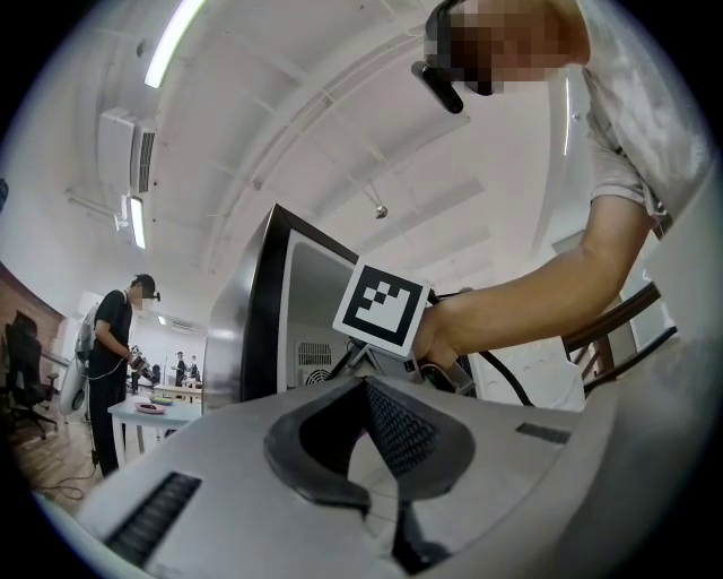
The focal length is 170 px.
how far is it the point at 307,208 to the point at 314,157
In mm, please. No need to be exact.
I get 936 mm.
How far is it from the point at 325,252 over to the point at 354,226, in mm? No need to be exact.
Looks like 3305 mm.
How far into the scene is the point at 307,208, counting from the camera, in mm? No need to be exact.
It's about 2816 mm away.
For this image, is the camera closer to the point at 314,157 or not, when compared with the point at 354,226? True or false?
true
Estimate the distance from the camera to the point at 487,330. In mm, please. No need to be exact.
Approximately 140 mm.
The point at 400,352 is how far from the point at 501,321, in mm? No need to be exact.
107 mm
